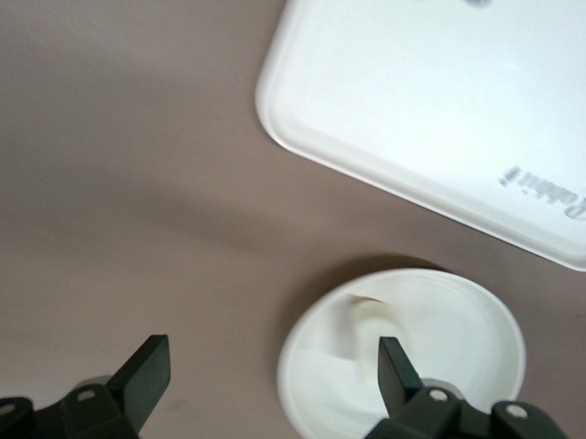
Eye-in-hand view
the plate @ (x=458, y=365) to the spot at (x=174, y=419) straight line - 10.4 inches
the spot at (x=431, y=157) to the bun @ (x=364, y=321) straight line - 5.4 inches
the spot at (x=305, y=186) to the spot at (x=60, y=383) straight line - 11.2 inches
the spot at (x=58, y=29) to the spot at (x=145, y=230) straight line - 5.7 inches
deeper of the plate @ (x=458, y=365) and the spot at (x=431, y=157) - the plate @ (x=458, y=365)
